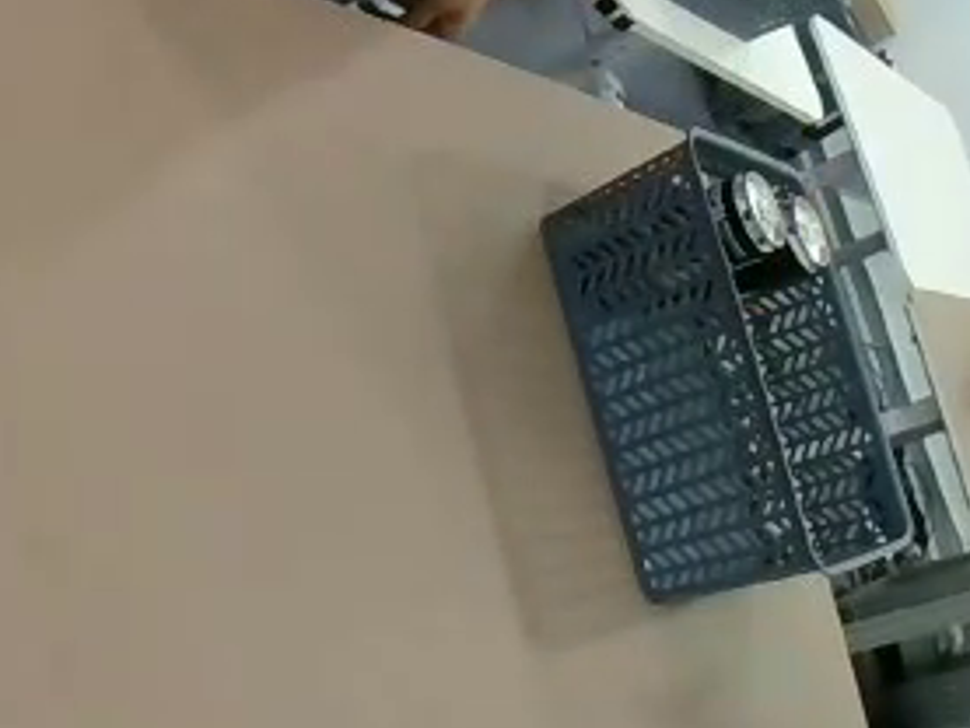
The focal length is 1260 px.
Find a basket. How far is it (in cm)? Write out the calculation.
Pixel: (751, 463)
Opposite edges: (661, 154), (782, 574)
Apparent size = sqrt((782 - 661)^2 + (574 - 154)^2) = 437 px
True size: about 27.6 cm
Distance from the camera = focal length * true size / apparent size = 1260 * 27.6 / 437 = 79.6 cm
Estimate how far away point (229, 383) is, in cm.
56.9
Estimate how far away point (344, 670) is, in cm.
58.2
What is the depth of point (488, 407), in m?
0.743
